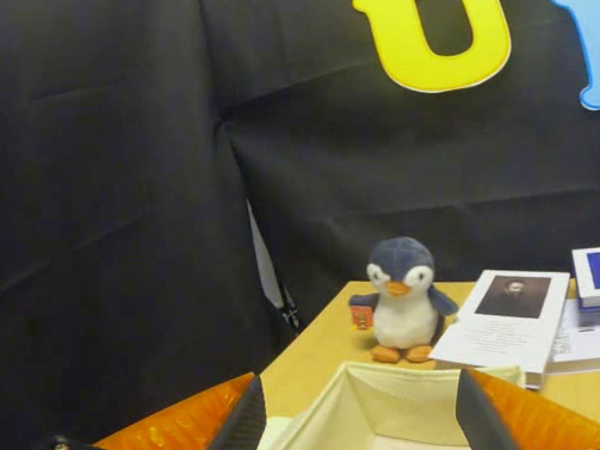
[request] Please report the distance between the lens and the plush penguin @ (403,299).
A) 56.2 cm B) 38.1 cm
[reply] A
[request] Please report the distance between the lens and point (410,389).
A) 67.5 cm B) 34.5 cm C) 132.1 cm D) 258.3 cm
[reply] B
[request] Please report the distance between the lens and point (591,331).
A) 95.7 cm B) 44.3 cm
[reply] B
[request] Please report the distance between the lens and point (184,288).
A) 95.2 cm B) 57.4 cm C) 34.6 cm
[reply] A
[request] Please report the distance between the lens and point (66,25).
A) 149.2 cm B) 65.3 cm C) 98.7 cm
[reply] B
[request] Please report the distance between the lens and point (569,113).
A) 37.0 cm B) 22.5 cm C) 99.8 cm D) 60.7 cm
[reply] D
